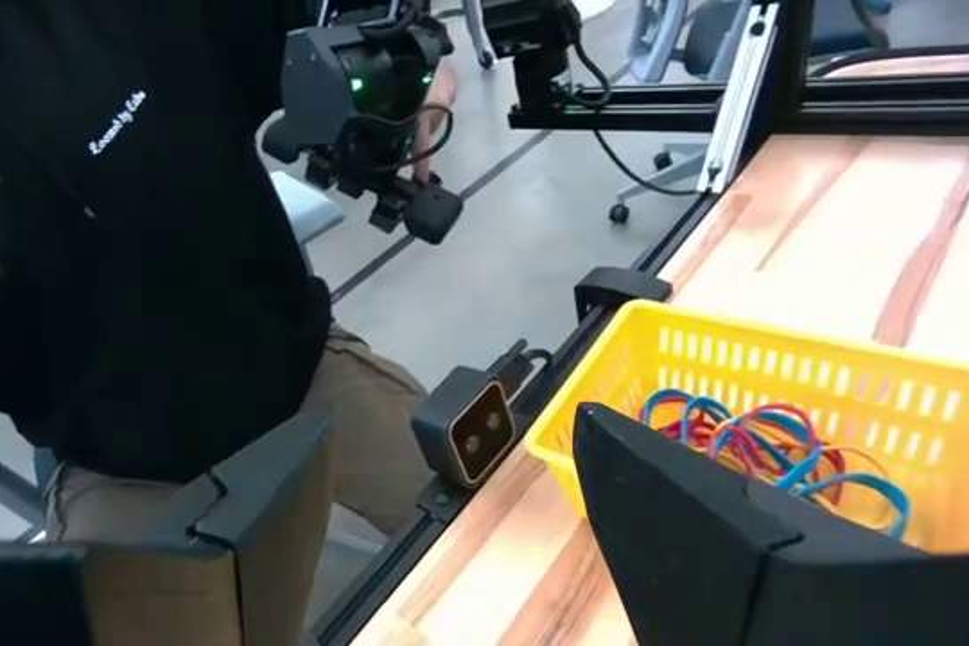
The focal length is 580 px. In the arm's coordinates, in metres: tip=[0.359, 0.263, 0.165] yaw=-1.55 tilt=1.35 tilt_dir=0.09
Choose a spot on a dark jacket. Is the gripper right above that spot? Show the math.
Dark jacket: pixel (142, 340)
Going straight down, the gripper lands: below the picture
Gap right in the picture ≈ -0.251 m
Gap up in the picture ≈ 0.282 m
Picture right, in the arm's axes = (cos(yaw), sin(yaw)) = (cos(-1.55), sin(-1.55)) = (0.021, -1.000)
Picture up, in the arm's axes = (-sin(yaw), cos(yaw)) = (1.000, 0.021)
Move = gap right · picture right + gap up · picture up = -0.251 · (0.021, -1.000) + 0.282 · (1.000, 0.021) = (0.277, 0.257) m
Goal = tip + move = (0.359, 0.263) + (0.277, 0.257) = (0.636, 0.520) m
Distance to move = √(0.277² + 0.257²) = 0.378 m
Lined up (within 0.02 m)? 0.378 ≥ 0.02, so no
